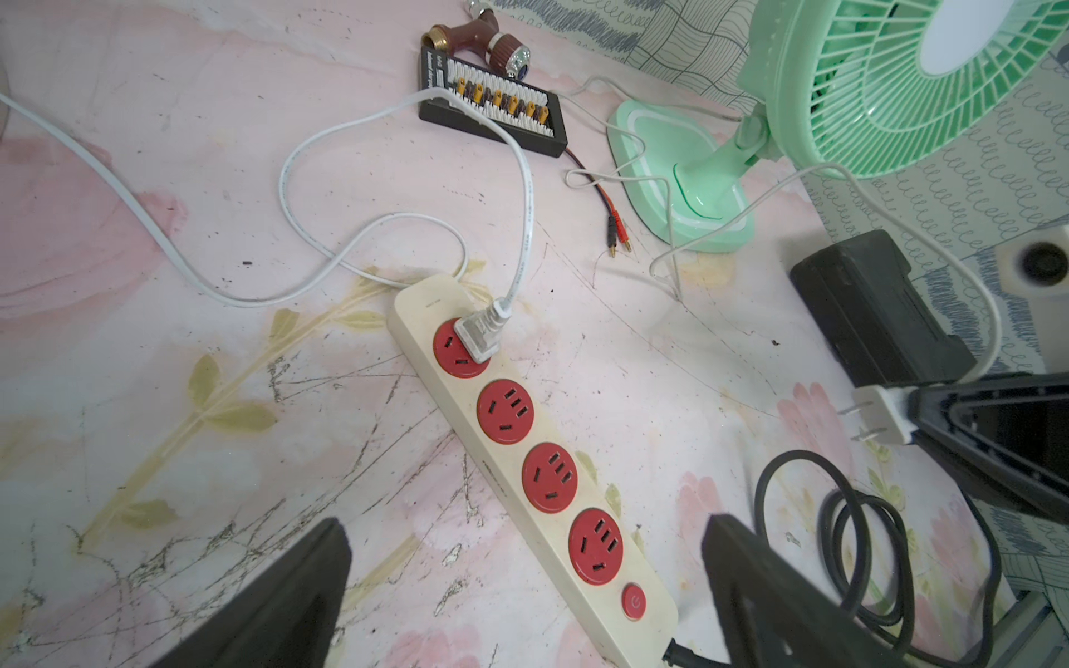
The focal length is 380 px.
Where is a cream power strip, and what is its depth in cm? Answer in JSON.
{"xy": [610, 588], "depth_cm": 21.5}
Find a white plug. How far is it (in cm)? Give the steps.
Position in the image: (881, 407)
Endpoints: (879, 385), (879, 443)
Span in pixels = 443 - 385 = 58 px
Real span ≈ 2.9 cm
Depth = focal length × real span / span in pixels = 380 × 2.9 / 58 = 19.0 cm
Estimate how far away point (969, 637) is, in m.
0.376
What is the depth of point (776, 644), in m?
0.078
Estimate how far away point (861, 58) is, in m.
0.255
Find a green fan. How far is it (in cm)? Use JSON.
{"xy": [874, 77], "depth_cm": 26.6}
